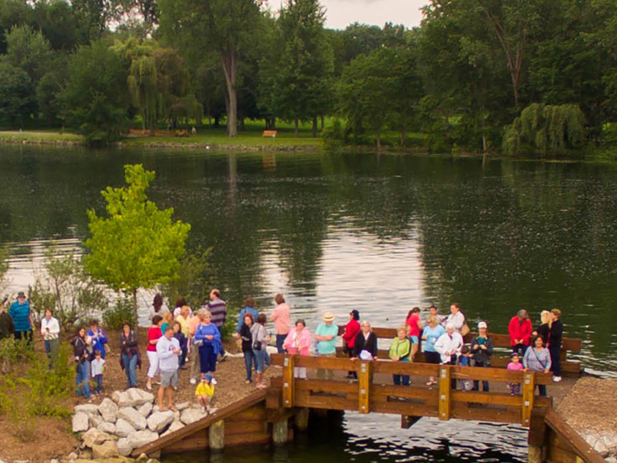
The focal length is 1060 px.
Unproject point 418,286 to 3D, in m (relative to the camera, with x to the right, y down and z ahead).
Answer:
(3.45, 1.72, 33.05)

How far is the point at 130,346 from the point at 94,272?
4.21 metres

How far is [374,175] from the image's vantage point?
73.8 meters

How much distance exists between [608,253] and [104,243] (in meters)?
22.7

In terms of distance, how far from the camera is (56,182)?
68.6 metres

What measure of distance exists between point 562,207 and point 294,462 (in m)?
37.9

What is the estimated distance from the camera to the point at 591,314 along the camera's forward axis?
1134 inches

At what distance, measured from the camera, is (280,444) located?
18515 millimetres

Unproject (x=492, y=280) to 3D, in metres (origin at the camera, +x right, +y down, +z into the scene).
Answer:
(5.99, 1.59, 34.23)

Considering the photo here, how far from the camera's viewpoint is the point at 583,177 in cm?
6824

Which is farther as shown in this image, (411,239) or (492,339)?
(411,239)

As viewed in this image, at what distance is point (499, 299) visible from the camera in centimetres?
3114

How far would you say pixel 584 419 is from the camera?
663 inches

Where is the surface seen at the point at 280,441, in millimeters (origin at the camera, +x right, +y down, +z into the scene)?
(-475, 3668, 18501)

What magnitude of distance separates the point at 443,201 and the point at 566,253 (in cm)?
1814

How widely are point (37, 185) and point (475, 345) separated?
52.6 m

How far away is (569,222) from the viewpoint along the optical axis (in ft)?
156

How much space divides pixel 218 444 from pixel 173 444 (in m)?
0.75

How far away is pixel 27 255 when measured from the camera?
39538 mm
